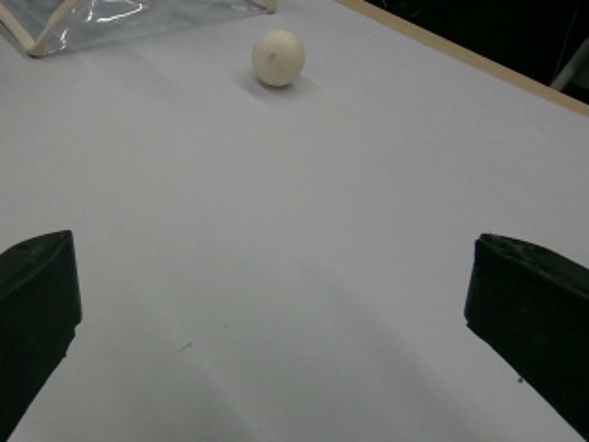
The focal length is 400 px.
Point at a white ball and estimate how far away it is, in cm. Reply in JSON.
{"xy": [278, 50], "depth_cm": 28.3}
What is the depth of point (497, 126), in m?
0.307
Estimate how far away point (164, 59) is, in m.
0.320
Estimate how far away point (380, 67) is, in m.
0.355
